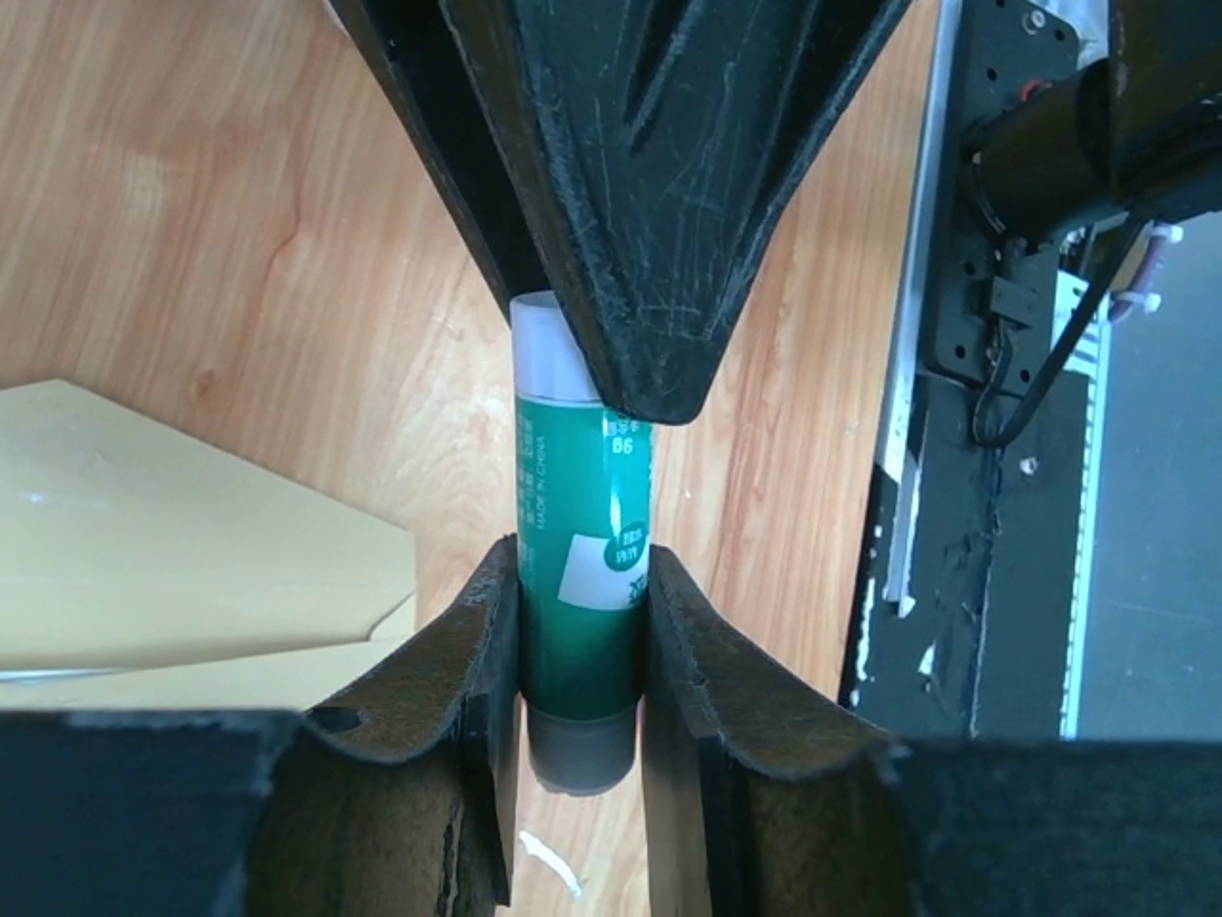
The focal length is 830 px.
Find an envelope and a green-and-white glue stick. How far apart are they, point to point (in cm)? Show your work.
Envelope: at (37, 554), depth ≈ 24.0 cm
Green-and-white glue stick: at (583, 444), depth ≈ 10.7 cm
Difference across the image ≈ 16.5 cm
Depth difference = 24.0 − 10.7 = 13.3 cm
Total distance = √(difference across the image² + depth difference²) = √(16.5² + 13.3²) = 21.2 cm
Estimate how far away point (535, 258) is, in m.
0.108
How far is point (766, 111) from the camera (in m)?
0.095
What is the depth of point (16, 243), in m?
0.247
